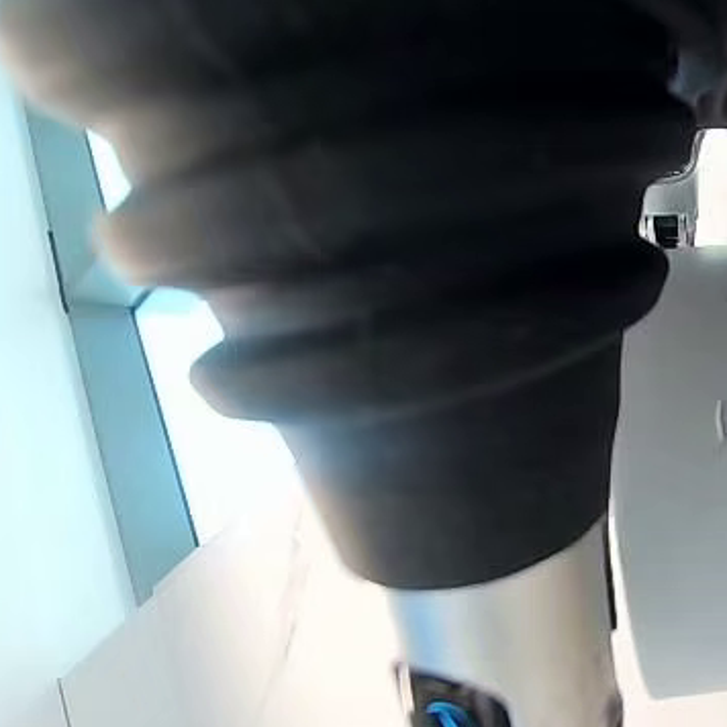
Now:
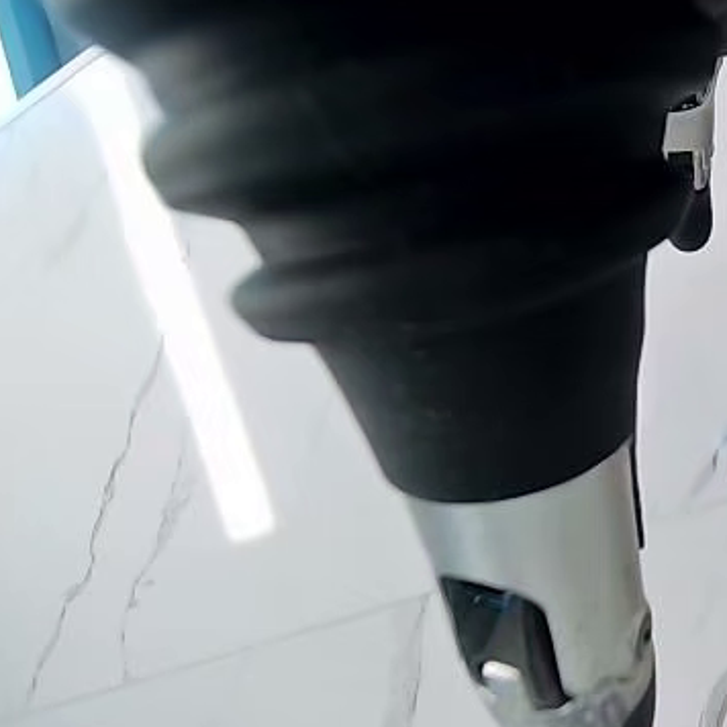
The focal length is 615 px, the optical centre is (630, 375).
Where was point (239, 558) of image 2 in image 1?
hidden
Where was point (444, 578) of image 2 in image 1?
on the gripper
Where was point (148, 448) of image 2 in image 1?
hidden
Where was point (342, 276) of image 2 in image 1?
on the gripper
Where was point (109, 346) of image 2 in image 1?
hidden
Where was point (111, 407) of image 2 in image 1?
hidden
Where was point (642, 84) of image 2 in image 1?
on the gripper
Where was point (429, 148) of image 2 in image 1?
on the gripper
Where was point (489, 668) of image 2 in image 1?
on the gripper
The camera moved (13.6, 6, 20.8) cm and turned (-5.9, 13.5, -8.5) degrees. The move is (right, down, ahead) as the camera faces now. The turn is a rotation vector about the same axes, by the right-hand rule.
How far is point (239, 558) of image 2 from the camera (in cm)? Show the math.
Same point in image 1: hidden, so can't triangulate
Depth by eye ≈ 68.3 cm
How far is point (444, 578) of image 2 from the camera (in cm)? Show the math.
Same point in image 1: it moves with the camera, so can't triangulate
Depth by eye ≈ 7.2 cm
